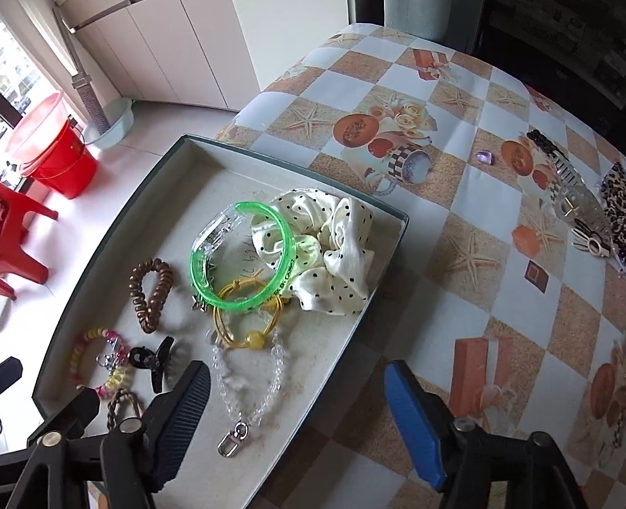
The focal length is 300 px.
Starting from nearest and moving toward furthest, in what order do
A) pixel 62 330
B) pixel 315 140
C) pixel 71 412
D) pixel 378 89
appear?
pixel 71 412, pixel 62 330, pixel 315 140, pixel 378 89

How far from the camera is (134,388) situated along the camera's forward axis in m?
0.187

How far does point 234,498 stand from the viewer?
0.154m

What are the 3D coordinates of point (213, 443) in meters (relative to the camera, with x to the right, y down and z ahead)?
(-0.070, 0.132, 0.170)

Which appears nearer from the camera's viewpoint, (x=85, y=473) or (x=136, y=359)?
(x=85, y=473)

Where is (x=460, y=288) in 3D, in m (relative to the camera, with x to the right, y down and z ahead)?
(0.112, 0.023, 0.205)

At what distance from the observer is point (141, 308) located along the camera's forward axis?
0.665 ft

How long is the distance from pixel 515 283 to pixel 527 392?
0.287ft

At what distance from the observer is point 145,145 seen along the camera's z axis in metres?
1.146

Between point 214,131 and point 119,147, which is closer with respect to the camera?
point 214,131

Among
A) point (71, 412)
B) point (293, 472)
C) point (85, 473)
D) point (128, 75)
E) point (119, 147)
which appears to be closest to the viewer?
point (85, 473)

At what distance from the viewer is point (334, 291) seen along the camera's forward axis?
0.173 m

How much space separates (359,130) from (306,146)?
5.6cm

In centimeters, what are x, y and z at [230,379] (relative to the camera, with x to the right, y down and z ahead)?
(-5.8, 8.6, 18.8)

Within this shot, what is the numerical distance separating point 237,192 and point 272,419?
18.4cm

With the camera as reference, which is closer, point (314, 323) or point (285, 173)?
point (314, 323)

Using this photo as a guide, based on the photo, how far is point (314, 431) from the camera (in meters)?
0.175

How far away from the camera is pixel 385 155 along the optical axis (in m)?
0.259

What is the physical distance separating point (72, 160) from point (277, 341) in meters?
1.406

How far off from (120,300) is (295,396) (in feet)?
0.555

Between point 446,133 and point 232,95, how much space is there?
92.7 cm

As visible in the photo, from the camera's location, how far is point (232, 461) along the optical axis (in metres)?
0.166

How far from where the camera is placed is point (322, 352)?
194 millimetres
